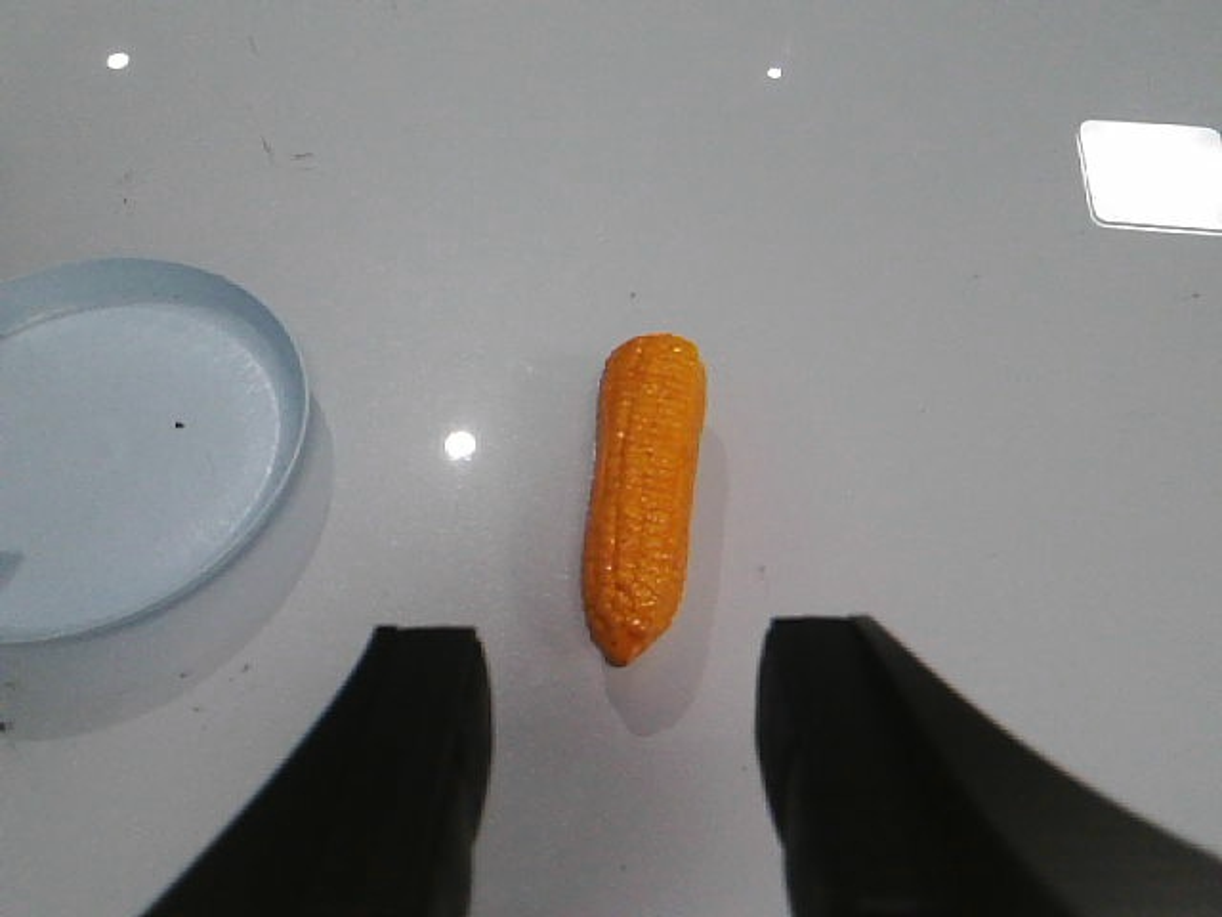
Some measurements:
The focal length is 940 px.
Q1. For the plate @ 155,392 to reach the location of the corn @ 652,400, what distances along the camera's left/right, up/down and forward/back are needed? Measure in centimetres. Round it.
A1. Right 22 cm, down 1 cm, back 6 cm.

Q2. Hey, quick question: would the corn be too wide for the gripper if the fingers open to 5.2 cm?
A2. No.

